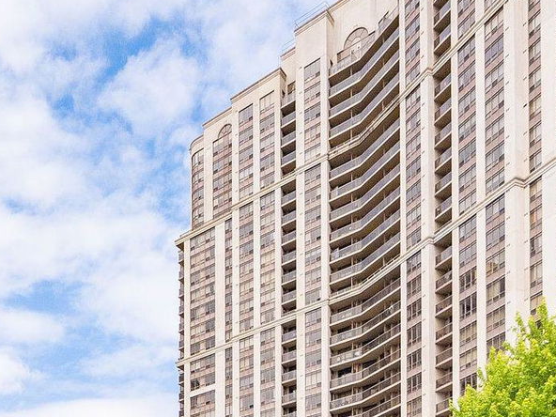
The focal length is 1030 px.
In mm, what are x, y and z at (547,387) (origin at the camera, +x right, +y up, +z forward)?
(7306, -4907, 30241)

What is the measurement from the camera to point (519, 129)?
71.8m

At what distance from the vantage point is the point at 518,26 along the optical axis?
72.6 m

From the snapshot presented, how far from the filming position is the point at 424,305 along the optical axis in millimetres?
82292

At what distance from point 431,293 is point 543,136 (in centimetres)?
1770

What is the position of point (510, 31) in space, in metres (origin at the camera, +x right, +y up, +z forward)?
(15.54, 12.08, 72.70)

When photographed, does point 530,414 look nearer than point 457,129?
Yes

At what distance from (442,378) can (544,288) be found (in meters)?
15.9

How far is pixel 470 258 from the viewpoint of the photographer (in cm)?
7658

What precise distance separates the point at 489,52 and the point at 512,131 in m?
6.93

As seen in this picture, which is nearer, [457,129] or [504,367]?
[504,367]

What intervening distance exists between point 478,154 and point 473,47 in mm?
8163

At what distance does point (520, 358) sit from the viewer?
32072 millimetres

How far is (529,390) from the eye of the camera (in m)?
30.7

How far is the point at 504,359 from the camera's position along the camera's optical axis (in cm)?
3325

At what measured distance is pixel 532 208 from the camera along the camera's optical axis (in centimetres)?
7026

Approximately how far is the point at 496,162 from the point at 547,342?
43.0 m

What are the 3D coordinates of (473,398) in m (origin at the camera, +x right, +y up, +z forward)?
(5.73, -5.65, 32.40)

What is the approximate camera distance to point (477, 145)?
76289 millimetres

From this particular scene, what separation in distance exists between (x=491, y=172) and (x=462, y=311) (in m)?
10.5
